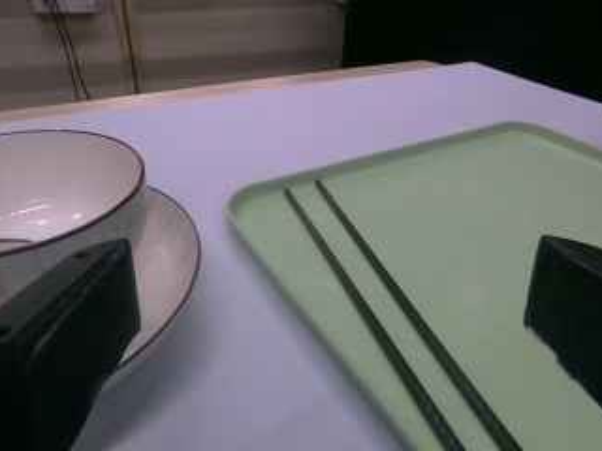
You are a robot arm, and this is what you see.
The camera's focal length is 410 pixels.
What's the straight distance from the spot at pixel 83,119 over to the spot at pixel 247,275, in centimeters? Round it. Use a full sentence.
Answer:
The distance from the spot at pixel 83,119 to the spot at pixel 247,275 is 28 cm.
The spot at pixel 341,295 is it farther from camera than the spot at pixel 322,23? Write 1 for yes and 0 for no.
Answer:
0
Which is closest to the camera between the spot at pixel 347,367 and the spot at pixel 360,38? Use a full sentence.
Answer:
Between the spot at pixel 347,367 and the spot at pixel 360,38, the one more in the foreground is the spot at pixel 347,367.
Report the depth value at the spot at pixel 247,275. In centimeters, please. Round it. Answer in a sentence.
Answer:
The distance between the camera and the spot at pixel 247,275 comes out to 25 cm.
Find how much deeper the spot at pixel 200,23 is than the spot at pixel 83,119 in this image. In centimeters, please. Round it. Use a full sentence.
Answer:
The spot at pixel 200,23 is farther from the camera than the spot at pixel 83,119 by 113 cm.
